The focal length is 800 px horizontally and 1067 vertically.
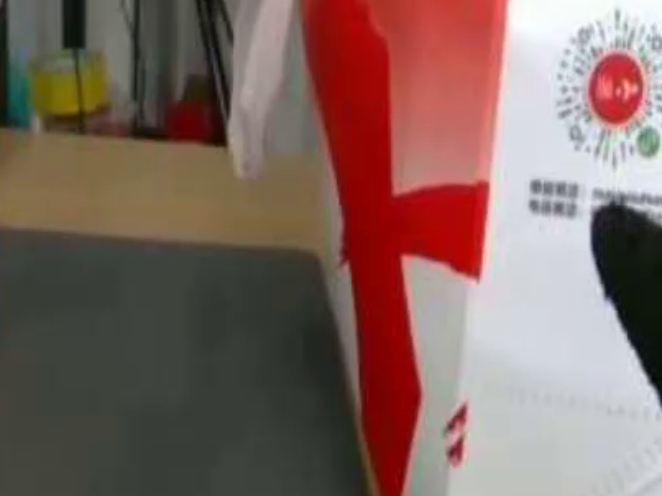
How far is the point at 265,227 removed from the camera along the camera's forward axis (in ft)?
2.405

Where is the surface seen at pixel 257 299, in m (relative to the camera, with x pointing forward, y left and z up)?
(0.622, 0.059, -0.030)

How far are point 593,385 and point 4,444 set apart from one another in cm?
31.2

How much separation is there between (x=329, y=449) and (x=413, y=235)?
0.162m

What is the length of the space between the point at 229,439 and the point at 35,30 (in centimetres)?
104.4

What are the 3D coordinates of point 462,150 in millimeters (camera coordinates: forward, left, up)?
(344, -53, 31)

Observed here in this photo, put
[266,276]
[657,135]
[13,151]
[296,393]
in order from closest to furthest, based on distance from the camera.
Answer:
[657,135]
[296,393]
[266,276]
[13,151]

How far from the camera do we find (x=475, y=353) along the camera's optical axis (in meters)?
0.354

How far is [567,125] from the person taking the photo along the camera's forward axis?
337 mm

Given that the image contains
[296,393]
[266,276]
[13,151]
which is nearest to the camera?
[296,393]

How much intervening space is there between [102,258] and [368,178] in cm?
33.4

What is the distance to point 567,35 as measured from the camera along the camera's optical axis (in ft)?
1.092

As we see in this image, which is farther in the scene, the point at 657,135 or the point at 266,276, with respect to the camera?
the point at 266,276

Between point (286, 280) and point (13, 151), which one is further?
point (13, 151)

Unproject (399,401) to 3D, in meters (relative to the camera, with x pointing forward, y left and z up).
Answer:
(0.385, -0.030, -0.053)

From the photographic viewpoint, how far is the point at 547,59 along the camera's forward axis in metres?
0.334

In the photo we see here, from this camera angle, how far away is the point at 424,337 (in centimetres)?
36.8

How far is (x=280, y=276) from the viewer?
656mm

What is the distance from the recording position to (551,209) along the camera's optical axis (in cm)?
34.2

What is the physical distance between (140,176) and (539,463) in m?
0.544

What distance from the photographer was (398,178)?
366 mm

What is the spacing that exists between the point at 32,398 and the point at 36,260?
0.169 m
